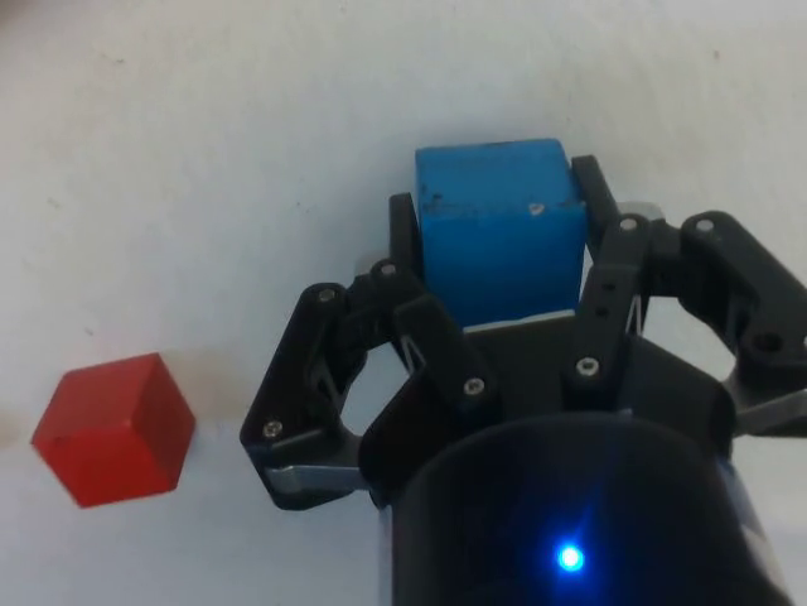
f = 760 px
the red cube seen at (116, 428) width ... 77mm.
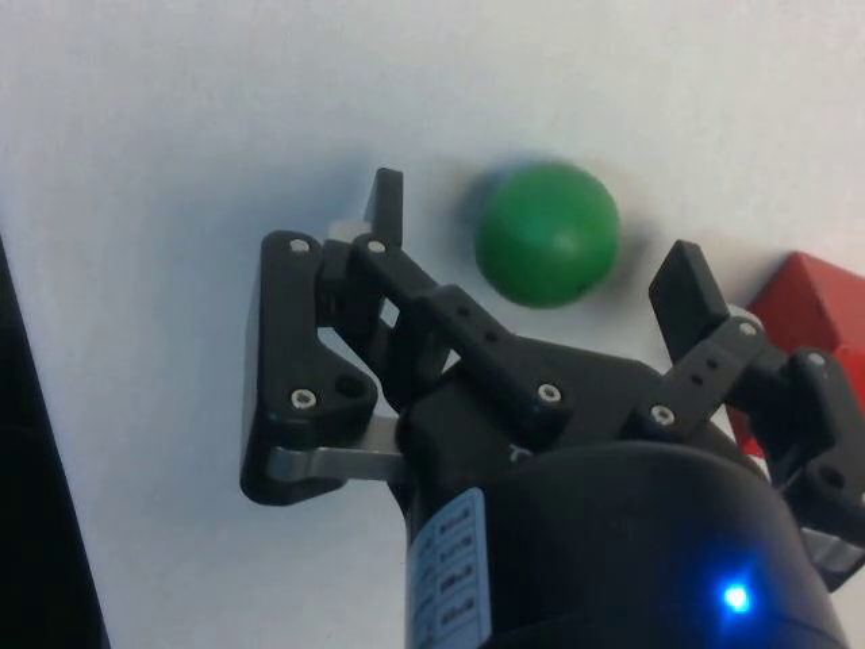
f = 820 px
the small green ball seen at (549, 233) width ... 41mm.
